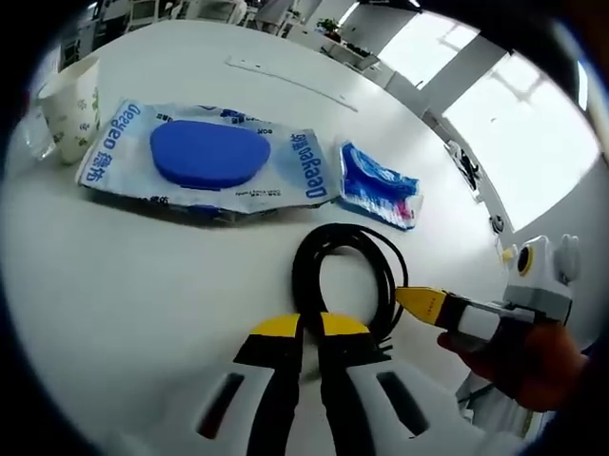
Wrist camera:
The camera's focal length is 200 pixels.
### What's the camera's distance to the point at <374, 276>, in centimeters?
17.8 centimeters

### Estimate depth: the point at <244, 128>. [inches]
6.7 inches

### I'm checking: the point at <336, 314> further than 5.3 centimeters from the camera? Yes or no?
yes

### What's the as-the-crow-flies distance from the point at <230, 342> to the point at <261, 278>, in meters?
0.048 meters

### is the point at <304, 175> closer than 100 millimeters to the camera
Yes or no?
no

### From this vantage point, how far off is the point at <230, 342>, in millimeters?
98 millimeters

